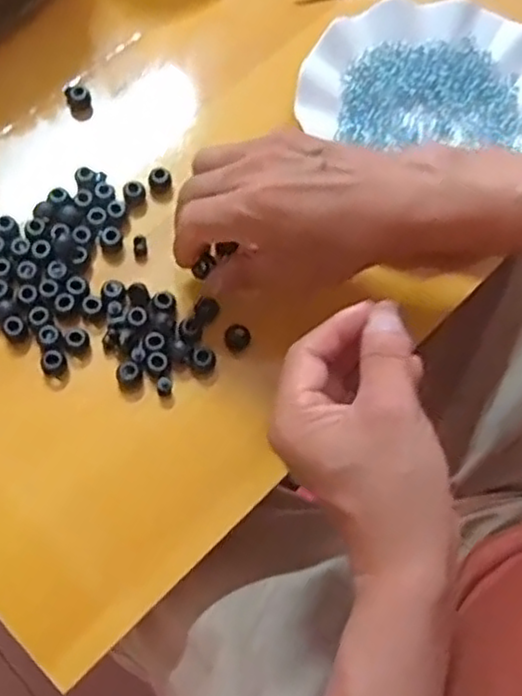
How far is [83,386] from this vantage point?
15.87 inches

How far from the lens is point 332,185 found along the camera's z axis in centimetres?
35.6

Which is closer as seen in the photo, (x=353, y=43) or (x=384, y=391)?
(x=384, y=391)

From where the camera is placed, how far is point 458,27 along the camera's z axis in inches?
20.28

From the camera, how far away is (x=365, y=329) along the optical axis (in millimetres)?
345

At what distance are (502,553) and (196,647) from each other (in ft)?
0.624

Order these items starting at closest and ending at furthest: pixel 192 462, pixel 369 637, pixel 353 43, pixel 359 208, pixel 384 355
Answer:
1. pixel 369 637
2. pixel 384 355
3. pixel 359 208
4. pixel 192 462
5. pixel 353 43

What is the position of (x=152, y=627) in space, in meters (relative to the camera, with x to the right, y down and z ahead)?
(-0.063, 0.162, 0.380)

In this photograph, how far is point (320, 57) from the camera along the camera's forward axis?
0.491 metres

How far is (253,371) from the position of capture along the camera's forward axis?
1.374ft

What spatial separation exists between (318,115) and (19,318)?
241 millimetres

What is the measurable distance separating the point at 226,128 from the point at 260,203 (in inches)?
10.26

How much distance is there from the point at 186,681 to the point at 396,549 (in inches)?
6.70

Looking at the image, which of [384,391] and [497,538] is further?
[497,538]

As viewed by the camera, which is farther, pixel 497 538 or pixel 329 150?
pixel 497 538

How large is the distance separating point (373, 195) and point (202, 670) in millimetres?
278

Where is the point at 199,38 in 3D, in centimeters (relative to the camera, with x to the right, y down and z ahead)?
(-4.9, -23.7, 54.4)

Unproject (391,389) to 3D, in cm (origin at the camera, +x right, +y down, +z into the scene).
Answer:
(5.8, 1.9, 31.3)

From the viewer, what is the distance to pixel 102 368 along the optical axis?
1.340 ft

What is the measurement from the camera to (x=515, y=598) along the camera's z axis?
13.74 inches

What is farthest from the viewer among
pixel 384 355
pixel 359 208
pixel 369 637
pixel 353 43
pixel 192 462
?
pixel 353 43

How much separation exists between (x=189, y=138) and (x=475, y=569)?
396mm

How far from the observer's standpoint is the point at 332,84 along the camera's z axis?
0.490 metres
